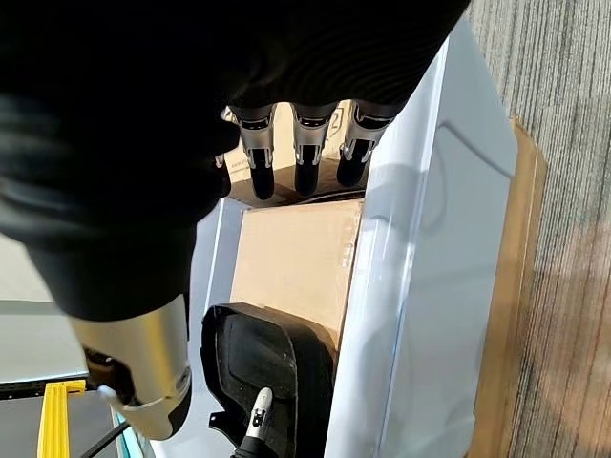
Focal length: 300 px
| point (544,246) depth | 18.0 in |
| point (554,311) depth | 17.5 in |
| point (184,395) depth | 3.4 in |
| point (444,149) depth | 9.0 in |
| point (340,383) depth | 6.7 in |
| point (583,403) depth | 16.1 in |
